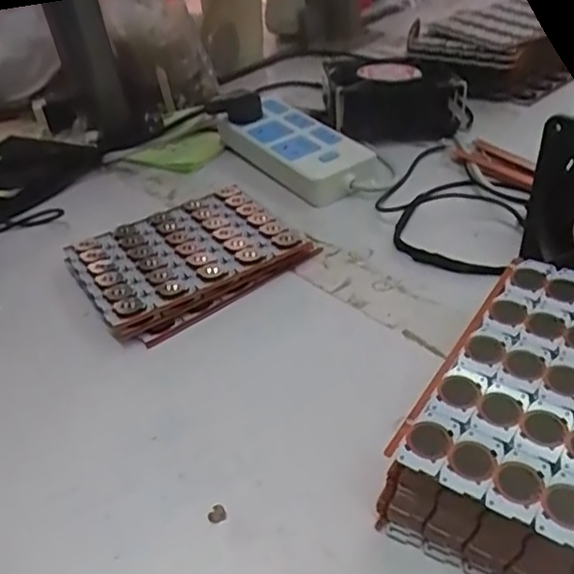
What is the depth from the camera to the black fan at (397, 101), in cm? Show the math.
Edges: (323, 101), (466, 101)
Real span across the line of sight ≈ 14.2 cm
Apparent span = 466 − 323 = 143 px
Focal length ≈ 610 px
Depth = focal length × real span / apparent span = 610 × 14.2 / 143 = 60.6 cm
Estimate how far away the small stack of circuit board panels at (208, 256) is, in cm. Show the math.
Edges: (112, 334), (299, 231)
Real span across the line of sight ≈ 15.7 cm
Apparent span = √((299 − 112)² + (334 − 231)²) = 213 px
Depth = focal length × real span / apparent span = 610 × 15.7 / 213 = 45.0 cm
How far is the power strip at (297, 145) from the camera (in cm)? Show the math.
Edges: (219, 120), (348, 192)
Real span across the line of sight ≈ 13.5 cm
Apparent span = √((348 − 219)² + (192 − 120)²) = 148 px
Depth = focal length × real span / apparent span = 610 × 13.5 / 148 = 55.6 cm
